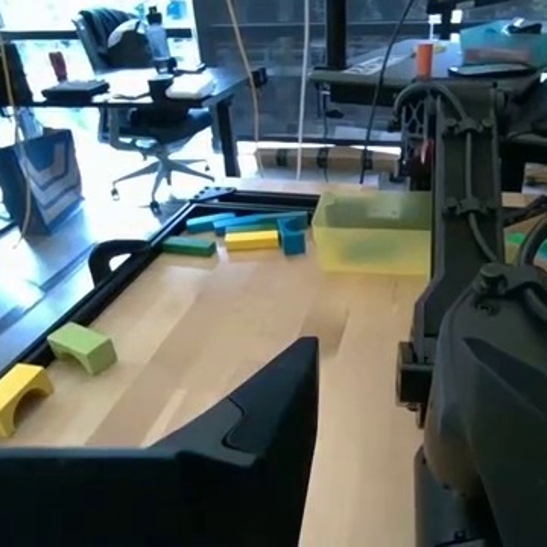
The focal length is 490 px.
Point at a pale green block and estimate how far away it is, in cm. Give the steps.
Location: (78, 342)
Edge pixels: (53, 333), (113, 362)
Apparent size = √((113 − 53)² + (362 − 333)²) = 67 px
Actual size ≈ 6.9 cm
Depth = focal length × actual size / apparent size = 490 × 6.9 / 67 = 50.5 cm
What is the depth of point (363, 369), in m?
0.485
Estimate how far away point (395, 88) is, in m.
1.012
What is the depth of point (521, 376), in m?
0.084
